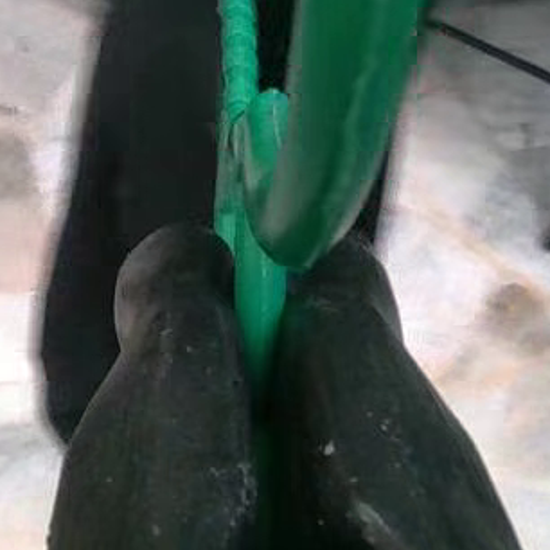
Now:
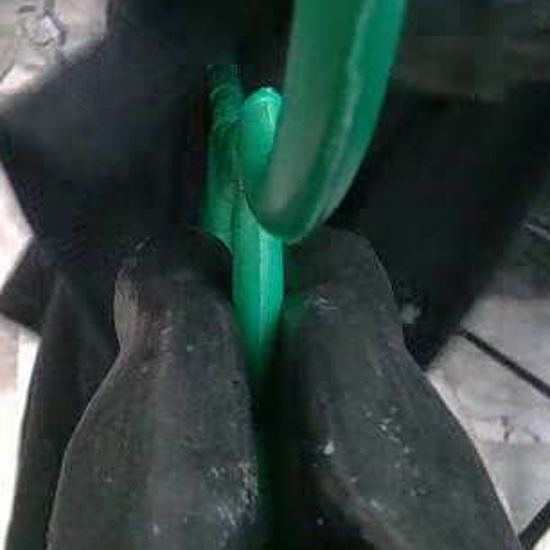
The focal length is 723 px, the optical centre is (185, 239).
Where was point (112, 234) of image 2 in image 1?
moved
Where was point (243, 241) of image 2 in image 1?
on the gripper
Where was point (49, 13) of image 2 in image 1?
out of view
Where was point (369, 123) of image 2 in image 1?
on the gripper
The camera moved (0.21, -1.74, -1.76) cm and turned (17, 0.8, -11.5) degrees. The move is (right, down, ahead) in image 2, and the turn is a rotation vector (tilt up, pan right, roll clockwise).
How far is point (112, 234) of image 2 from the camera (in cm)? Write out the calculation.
Same point in image 1: it moved, so can't triangulate
Depth ≈ 12.1 cm
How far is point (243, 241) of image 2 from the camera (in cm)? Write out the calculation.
Same point in image 1: it moves with the camera, so can't triangulate
Depth ≈ 7.8 cm
